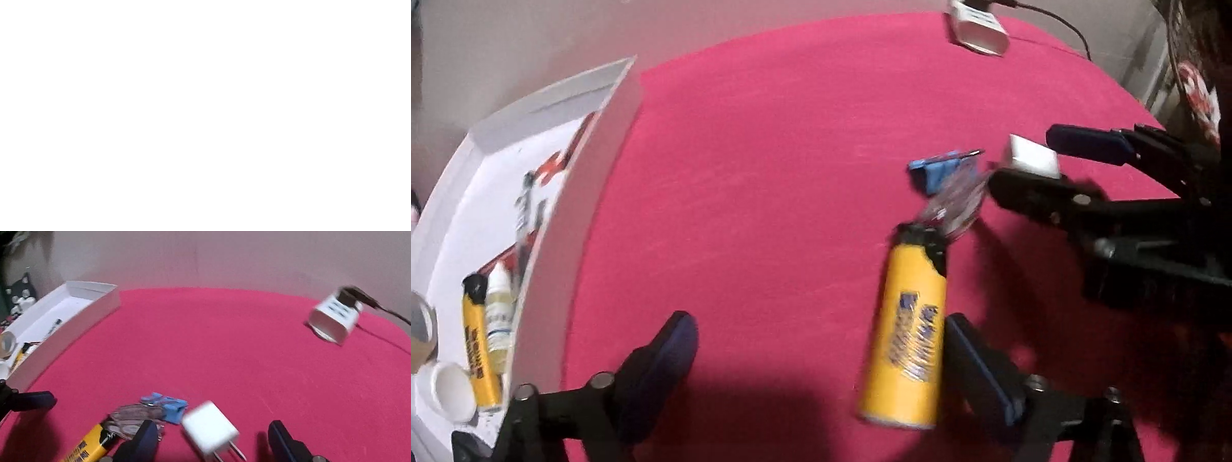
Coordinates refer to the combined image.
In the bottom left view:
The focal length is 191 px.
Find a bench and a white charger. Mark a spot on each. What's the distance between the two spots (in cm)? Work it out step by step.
Bench: at (245, 354), depth ≈ 19.4 cm
White charger: at (209, 431), depth ≈ 11.2 cm
Gap in the image plane ≈ 6.5 cm
Depth gap = 19.4 - 11.2 = 8.2 cm
Distance = sqrt(gap in the image plane^2 + depth gap^2) = sqrt(6.5^2 + 8.2^2) = 10.5 cm
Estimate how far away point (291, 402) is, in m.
0.15
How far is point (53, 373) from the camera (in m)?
0.19
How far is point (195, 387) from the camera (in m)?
0.17
